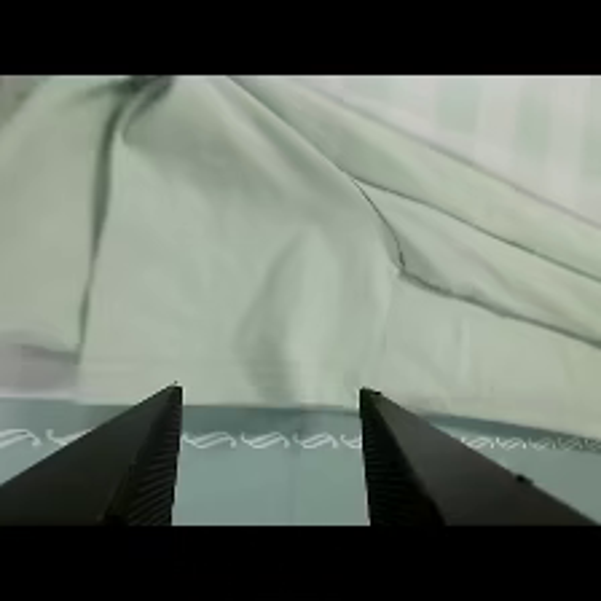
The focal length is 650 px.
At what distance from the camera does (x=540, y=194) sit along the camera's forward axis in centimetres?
46.6

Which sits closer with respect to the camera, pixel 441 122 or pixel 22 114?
pixel 22 114

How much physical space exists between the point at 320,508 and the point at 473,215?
0.216 m

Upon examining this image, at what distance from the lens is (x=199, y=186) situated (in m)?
0.337

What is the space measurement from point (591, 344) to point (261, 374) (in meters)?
0.288

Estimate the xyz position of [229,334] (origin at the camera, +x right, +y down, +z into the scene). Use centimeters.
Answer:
(-2.7, 1.2, 34.8)

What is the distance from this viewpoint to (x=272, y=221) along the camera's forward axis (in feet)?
1.178

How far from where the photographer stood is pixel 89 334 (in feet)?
1.021

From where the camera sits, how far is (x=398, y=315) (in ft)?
1.328

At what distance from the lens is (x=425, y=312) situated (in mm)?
416

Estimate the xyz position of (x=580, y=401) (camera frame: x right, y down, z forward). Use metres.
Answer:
(0.232, 0.070, 0.496)

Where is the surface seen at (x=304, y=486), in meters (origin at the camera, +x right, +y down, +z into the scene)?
(0.014, 0.102, 0.373)

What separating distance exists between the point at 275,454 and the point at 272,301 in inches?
3.40

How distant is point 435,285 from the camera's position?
0.419 m

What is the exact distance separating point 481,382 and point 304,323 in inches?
5.89

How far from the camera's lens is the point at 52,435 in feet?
0.995

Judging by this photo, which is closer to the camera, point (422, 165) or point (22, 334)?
point (22, 334)

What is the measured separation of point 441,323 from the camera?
0.423 m

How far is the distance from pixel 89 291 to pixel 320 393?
14.5 cm

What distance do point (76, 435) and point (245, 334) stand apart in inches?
4.00

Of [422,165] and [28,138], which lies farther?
[422,165]
